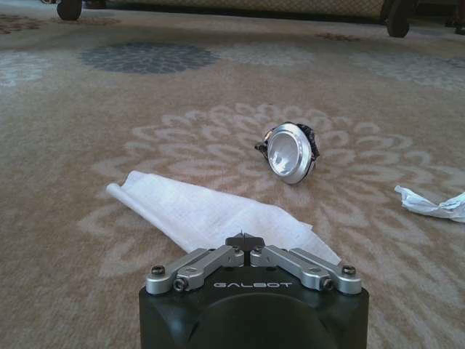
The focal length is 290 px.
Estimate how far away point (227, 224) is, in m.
0.252
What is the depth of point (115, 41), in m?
0.916
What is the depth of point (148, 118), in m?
0.444
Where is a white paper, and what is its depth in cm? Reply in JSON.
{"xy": [197, 216], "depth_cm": 25.7}
